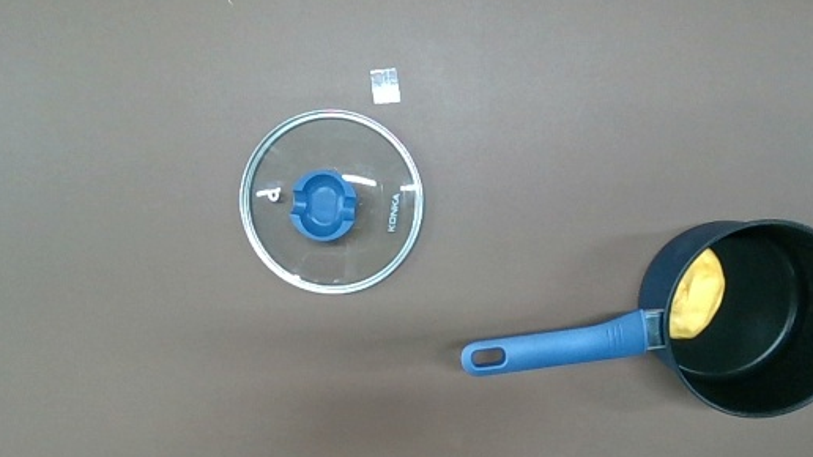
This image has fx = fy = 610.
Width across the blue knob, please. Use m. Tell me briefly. Maybe 0.053 m.
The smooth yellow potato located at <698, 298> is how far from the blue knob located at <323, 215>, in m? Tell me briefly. Just about 0.348 m.
